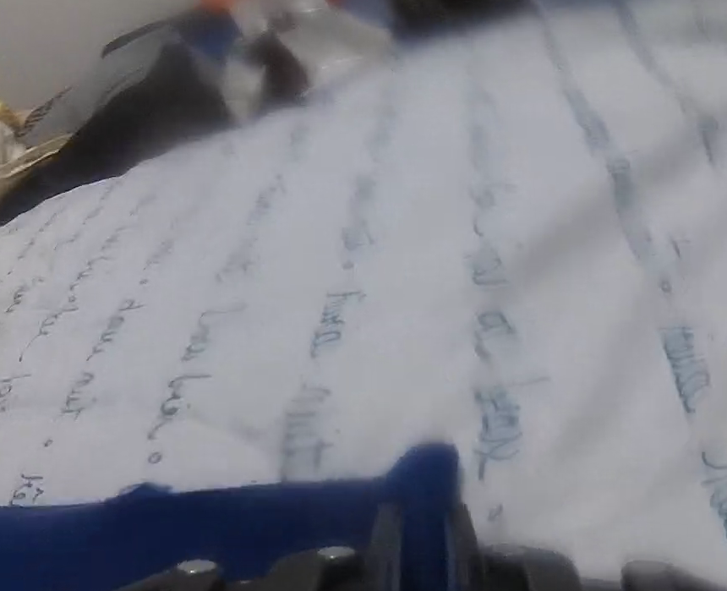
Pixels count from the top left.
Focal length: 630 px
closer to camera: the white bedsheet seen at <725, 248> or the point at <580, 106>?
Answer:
That would be the white bedsheet seen at <725, 248>.
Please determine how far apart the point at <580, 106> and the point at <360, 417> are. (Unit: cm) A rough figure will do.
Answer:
It's about 26 centimeters.
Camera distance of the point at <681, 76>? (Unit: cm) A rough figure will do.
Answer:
Its depth is about 36 centimeters.
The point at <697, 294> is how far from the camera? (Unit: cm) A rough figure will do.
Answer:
Somewhere near 20 centimeters.
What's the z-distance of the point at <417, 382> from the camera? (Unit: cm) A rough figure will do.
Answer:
About 21 centimeters from the camera.
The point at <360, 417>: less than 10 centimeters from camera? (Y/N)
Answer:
N
